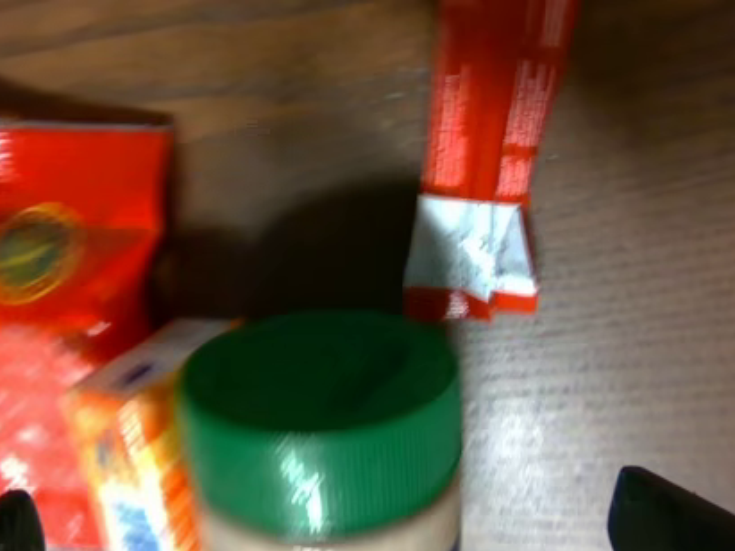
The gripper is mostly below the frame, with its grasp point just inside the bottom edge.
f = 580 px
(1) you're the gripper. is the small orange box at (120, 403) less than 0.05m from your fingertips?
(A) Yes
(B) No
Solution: B
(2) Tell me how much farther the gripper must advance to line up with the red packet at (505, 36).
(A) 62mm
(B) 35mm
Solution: A
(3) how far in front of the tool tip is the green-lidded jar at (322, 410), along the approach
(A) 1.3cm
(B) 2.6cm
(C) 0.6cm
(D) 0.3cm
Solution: B
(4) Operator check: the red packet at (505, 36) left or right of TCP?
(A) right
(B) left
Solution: A
